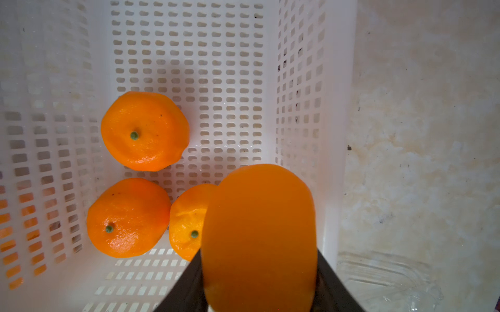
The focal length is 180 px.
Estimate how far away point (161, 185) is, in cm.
22.5
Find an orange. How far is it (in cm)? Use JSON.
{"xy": [144, 127], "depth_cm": 16.1}
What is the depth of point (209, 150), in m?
0.223
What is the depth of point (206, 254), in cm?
7.1
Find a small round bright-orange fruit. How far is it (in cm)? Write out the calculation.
Position in the image: (129, 213)
Opposite edges: (102, 193), (156, 242)
Span in the image = √((156 - 102)² + (242 - 193)²) = 73 px
True span ≈ 7.0 cm
Depth = focal length × true span / span in the image = 180 × 7.0 / 73 = 17.3 cm
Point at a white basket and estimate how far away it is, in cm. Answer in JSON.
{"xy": [250, 63], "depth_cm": 21.1}
